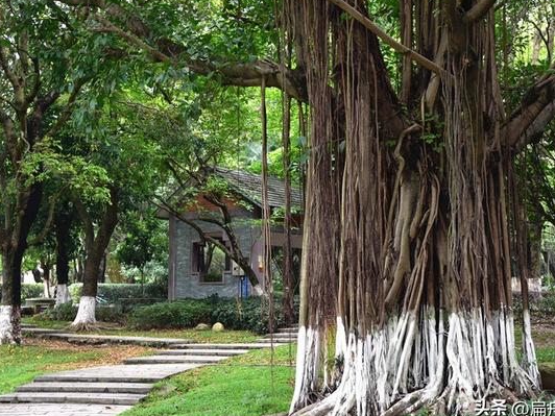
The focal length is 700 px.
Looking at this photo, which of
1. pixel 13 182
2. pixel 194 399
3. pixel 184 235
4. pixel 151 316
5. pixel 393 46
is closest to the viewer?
pixel 393 46

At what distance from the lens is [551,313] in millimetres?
13686

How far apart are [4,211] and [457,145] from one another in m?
12.2

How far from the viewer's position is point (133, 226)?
63.8 feet

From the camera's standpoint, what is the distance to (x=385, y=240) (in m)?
5.20

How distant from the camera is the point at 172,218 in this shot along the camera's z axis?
64.4 feet

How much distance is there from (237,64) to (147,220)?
44.4 ft

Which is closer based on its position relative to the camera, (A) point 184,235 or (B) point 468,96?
(B) point 468,96

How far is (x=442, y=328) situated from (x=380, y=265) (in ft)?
2.10

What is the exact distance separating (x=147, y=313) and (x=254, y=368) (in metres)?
7.54

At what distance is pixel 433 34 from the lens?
550cm

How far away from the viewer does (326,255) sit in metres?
5.20

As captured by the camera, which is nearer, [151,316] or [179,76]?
[179,76]

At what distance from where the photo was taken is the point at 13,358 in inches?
505

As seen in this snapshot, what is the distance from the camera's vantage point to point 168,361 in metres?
11.4

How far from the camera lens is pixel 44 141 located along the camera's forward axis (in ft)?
42.6

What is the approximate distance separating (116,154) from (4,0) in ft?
11.4

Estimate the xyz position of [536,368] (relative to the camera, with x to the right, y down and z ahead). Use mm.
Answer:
(2002, 1241, 5374)

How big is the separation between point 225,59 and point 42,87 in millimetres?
9334

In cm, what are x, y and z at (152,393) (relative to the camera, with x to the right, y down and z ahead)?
(-155, 231, 865)

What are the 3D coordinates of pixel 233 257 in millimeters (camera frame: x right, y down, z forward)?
(-1060, 1172, 16640)

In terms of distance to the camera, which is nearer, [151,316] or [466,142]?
[466,142]

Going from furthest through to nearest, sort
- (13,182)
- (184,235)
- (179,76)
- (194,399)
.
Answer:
(184,235)
(13,182)
(194,399)
(179,76)
